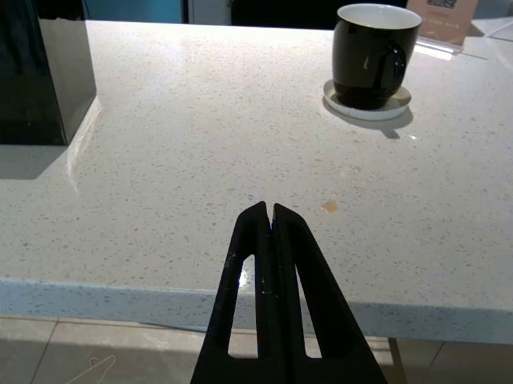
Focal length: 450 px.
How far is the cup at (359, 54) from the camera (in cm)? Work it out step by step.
Actual size ≈ 8.4 cm
Edges: (332, 49), (407, 63)
Size in pixels = √((407 − 332)² + (63 − 49)²) = 76 px
Depth = focal length × actual size / size in pixels = 450 × 8.4 / 76 = 49.7 cm
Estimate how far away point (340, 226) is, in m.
0.38
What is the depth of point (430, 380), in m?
1.03
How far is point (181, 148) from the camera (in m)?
0.47
